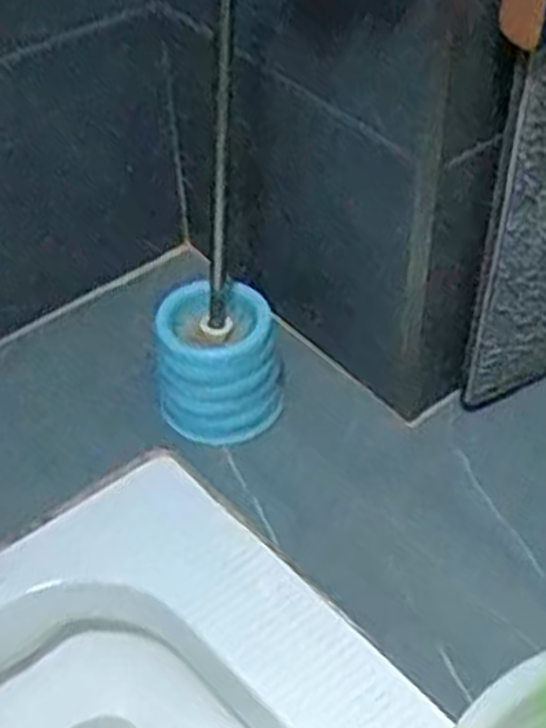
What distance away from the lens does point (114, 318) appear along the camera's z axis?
119.4cm

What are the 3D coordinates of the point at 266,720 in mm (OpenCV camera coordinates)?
(-8, 356, 977)

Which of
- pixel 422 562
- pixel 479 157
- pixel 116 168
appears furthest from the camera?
pixel 116 168

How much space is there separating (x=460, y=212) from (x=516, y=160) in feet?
0.224

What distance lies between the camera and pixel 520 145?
80.2cm

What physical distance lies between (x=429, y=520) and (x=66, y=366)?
0.467m

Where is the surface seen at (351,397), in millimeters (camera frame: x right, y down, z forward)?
(82, 35, 1054)

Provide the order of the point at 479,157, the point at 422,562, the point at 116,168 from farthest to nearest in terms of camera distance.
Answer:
the point at 116,168 → the point at 422,562 → the point at 479,157

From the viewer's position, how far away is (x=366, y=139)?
897mm

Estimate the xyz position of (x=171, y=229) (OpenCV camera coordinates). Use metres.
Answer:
(-0.116, -0.152, 1.198)

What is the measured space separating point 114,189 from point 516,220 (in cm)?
47.6

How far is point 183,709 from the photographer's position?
0.972 meters

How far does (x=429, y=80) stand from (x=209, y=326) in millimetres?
319

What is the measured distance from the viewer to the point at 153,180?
1.155 metres

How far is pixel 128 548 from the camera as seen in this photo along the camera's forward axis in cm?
97.0

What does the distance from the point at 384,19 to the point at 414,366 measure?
1.115 ft

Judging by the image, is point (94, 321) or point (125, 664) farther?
point (94, 321)

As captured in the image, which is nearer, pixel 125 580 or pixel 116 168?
pixel 125 580

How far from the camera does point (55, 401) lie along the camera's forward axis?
1.178m

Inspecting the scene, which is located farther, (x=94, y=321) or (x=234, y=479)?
(x=94, y=321)

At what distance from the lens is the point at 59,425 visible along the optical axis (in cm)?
119.2

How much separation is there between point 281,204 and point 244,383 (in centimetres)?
18.0

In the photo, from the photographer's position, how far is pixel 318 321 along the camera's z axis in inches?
40.59
